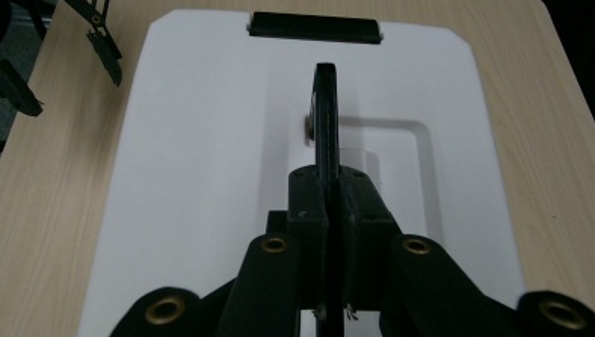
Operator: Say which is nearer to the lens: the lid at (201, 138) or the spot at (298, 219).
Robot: The spot at (298, 219).
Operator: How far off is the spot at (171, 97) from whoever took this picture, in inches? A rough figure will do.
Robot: Approximately 6 inches.
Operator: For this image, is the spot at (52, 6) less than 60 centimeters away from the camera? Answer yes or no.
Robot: No.
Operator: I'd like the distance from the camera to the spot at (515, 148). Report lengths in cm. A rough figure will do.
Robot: Approximately 34 centimeters.
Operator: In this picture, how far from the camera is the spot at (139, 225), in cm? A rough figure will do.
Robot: Approximately 14 centimeters.
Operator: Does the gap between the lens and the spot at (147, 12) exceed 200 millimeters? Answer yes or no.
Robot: Yes.
